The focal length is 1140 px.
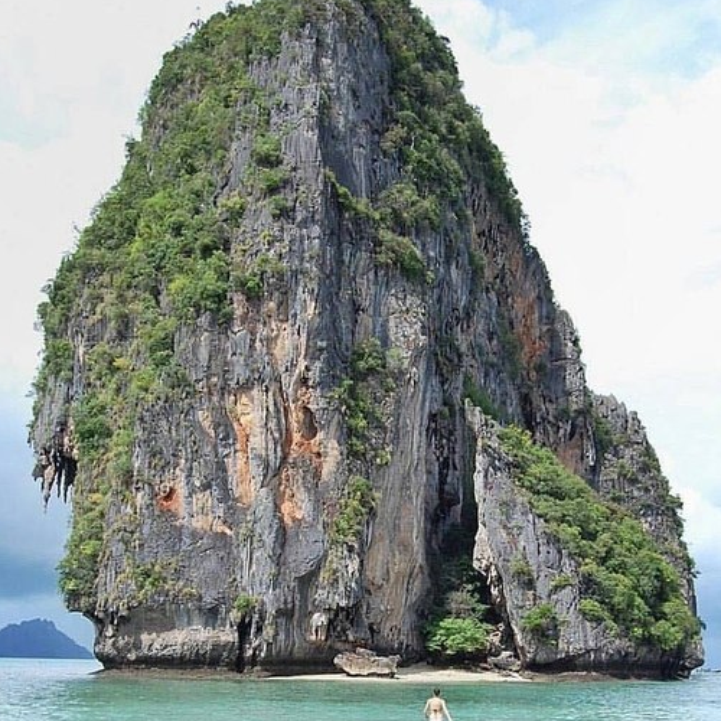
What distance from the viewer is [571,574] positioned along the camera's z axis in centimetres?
4090

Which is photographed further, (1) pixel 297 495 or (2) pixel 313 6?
(2) pixel 313 6

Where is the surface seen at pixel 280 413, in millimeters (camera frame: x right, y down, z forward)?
(-2820, 1855, 40176)

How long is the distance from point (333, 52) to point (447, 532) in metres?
20.4

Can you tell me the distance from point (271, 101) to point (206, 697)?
25.9 metres

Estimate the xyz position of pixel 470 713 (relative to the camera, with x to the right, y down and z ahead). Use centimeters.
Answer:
(241, 770, 2484)

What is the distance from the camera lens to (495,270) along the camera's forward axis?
60107mm

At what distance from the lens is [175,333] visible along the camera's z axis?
137 feet

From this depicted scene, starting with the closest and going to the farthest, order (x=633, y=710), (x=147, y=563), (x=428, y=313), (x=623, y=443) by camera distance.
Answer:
(x=633, y=710) → (x=147, y=563) → (x=428, y=313) → (x=623, y=443)

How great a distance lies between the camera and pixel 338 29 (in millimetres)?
47684

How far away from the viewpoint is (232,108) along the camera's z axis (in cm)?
4732

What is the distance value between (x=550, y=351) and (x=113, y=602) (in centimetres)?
3406

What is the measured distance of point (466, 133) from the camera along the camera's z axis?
55.9 meters

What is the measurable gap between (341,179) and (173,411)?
38.0ft

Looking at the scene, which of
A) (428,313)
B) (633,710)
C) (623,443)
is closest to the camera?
(633,710)

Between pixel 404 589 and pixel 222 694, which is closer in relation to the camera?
pixel 222 694

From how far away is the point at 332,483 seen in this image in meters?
39.9

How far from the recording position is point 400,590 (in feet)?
135

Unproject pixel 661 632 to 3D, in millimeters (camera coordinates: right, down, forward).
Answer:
(11293, 10209, 42636)

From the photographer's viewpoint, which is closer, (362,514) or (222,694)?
(222,694)

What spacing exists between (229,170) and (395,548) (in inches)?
642

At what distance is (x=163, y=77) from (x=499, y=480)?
26992 millimetres

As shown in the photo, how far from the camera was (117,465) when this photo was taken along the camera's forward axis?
40.3 m
